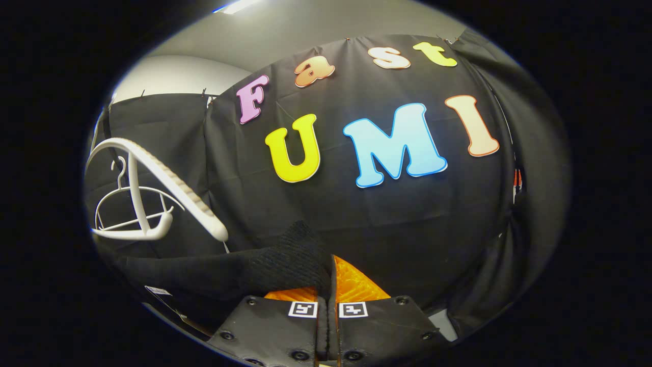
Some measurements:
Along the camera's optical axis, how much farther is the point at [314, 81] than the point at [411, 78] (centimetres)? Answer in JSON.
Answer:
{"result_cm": 17.2}
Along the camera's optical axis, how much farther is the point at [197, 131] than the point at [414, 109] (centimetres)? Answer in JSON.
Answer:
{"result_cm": 40.7}
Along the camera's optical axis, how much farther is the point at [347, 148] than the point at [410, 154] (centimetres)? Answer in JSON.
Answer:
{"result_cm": 9.5}
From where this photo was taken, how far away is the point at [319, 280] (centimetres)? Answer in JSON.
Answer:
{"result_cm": 8.5}
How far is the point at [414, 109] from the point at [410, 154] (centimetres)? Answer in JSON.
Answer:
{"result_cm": 19.2}
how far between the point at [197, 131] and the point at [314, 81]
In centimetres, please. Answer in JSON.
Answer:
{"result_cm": 94.5}
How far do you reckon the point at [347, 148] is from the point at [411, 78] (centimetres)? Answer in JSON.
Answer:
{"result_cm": 44.1}
